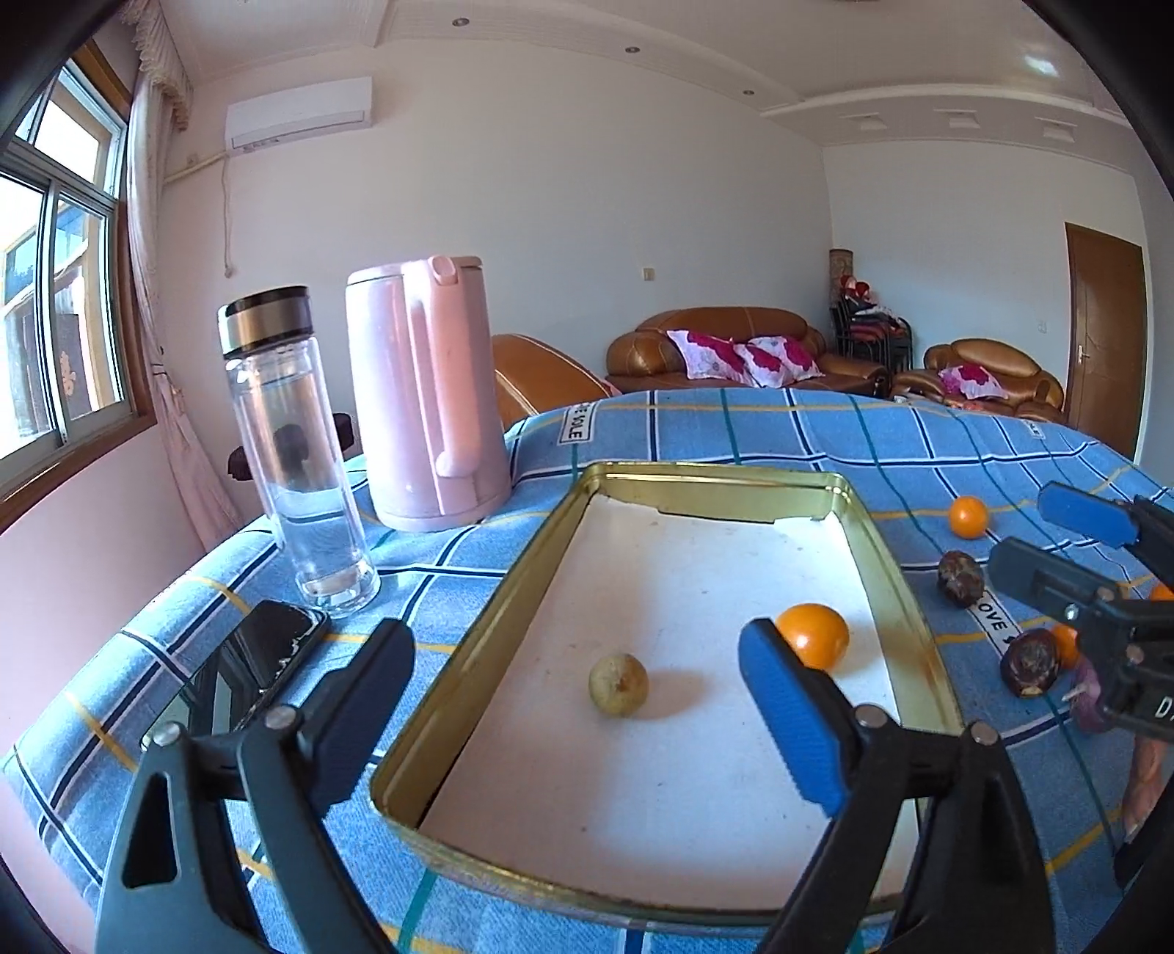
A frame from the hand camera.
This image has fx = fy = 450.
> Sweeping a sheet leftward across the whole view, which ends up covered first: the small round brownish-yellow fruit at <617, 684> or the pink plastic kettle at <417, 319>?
the small round brownish-yellow fruit
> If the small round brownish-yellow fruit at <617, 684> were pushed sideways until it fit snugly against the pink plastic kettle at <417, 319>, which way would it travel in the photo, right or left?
left
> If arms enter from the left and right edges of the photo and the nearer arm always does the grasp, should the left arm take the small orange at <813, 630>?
no
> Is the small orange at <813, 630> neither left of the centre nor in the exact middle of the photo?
yes
